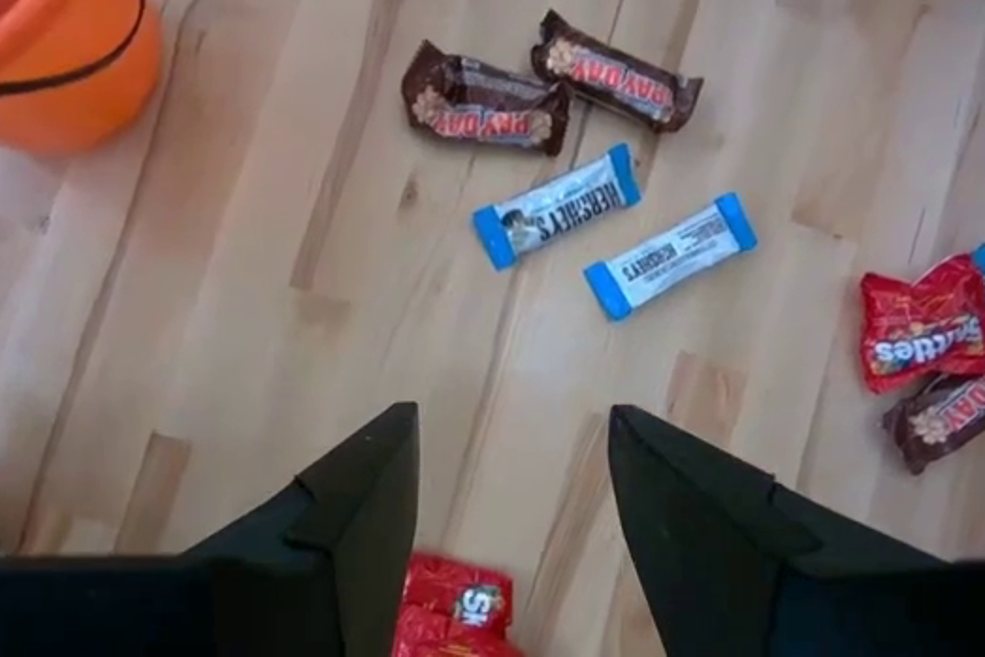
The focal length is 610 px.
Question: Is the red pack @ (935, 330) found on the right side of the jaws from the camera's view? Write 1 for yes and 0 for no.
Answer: 1

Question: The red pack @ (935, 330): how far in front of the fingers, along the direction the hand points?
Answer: 0.219 metres

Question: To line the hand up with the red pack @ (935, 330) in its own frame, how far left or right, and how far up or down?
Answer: 0.252 metres right, 0.062 metres down

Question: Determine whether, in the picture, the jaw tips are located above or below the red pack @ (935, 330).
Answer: below

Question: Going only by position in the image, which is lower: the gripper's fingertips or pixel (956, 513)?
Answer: pixel (956, 513)

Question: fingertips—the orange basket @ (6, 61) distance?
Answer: 0.214 metres

